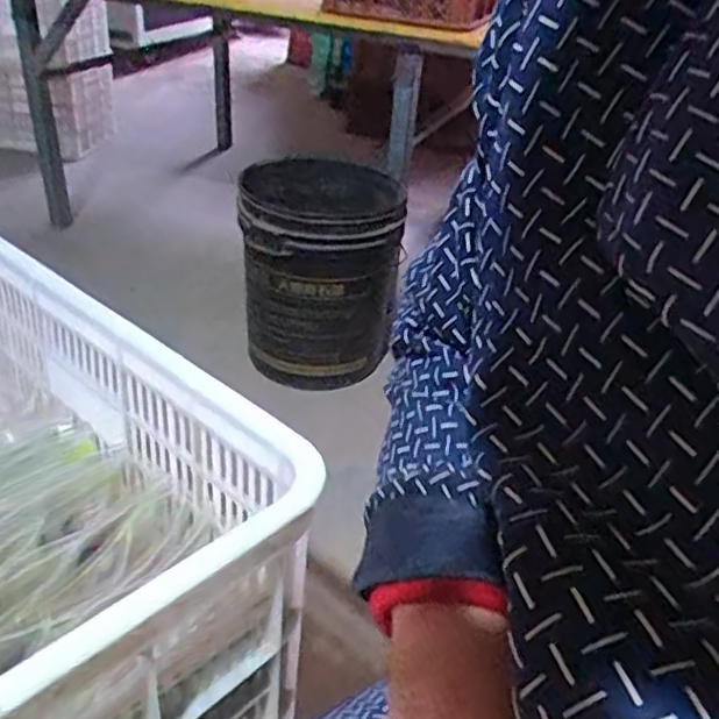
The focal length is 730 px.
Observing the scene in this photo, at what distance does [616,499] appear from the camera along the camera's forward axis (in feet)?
0.626

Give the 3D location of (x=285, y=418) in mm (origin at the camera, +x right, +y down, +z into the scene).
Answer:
(-157, 124, 1547)

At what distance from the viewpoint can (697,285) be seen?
169 millimetres

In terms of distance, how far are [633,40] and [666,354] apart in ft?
0.303

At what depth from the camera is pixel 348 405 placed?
1.601m

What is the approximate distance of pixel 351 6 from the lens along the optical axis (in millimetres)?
1453

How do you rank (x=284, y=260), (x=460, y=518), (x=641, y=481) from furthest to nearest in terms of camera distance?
(x=284, y=260) > (x=460, y=518) > (x=641, y=481)

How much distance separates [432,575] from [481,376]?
112 mm

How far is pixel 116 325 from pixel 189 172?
2.039 m

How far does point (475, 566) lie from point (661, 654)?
0.156m

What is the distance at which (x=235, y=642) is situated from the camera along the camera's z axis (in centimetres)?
45.8

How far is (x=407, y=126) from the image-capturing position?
1.643m

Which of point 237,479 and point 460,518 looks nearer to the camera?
point 460,518

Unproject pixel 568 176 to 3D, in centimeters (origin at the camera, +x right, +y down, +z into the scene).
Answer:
(6.3, -5.5, 22.1)

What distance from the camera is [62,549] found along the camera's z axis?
1.689 ft

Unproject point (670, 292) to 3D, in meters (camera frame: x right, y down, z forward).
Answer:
(0.074, -0.016, 0.174)

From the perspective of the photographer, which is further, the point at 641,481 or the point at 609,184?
the point at 609,184

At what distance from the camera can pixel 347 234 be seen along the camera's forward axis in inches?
55.88

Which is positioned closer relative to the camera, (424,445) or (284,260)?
(424,445)

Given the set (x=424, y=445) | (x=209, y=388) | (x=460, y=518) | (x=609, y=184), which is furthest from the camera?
(x=209, y=388)

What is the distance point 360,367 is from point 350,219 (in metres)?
0.334

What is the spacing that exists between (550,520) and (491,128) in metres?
0.139

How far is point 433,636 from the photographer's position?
0.300 metres
